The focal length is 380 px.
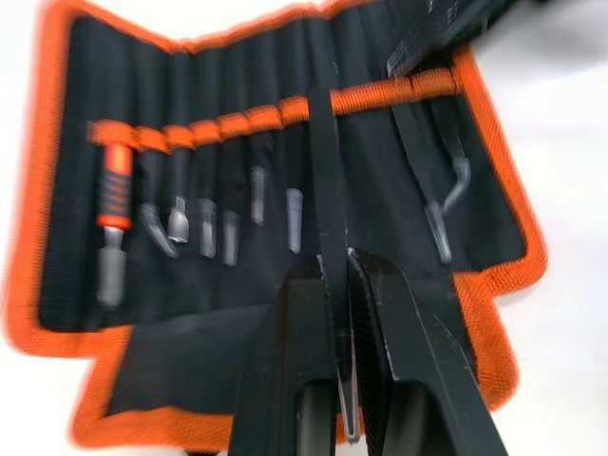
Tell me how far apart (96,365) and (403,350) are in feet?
0.454

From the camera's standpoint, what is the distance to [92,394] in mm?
145

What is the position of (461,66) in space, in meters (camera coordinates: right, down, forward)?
(0.071, -0.072, 0.167)

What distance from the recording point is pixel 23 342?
14.8cm

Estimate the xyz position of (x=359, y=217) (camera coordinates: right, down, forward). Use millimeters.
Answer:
(23, -4, 153)

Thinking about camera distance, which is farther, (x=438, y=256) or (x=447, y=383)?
(x=438, y=256)

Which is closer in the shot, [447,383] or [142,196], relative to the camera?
[447,383]

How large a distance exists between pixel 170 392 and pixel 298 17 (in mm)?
190

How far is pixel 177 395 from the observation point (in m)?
0.138

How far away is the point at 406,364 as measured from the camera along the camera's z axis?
60 millimetres

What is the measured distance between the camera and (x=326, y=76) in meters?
0.179

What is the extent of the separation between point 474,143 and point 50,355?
196mm

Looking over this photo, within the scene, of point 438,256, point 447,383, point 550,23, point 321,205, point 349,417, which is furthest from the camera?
point 550,23

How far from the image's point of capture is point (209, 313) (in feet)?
0.490

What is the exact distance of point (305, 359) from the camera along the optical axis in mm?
60

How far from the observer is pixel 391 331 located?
6.5 cm

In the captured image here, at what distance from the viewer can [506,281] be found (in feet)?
0.431

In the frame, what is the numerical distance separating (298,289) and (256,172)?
0.105 metres

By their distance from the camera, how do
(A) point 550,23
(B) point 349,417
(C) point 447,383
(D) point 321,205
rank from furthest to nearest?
(A) point 550,23 > (D) point 321,205 > (B) point 349,417 > (C) point 447,383

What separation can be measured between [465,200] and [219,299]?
10.6cm

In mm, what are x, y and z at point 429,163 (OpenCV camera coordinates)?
(53, -26, 157)

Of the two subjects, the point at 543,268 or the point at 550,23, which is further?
the point at 550,23

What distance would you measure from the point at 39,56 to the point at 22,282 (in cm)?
11.0
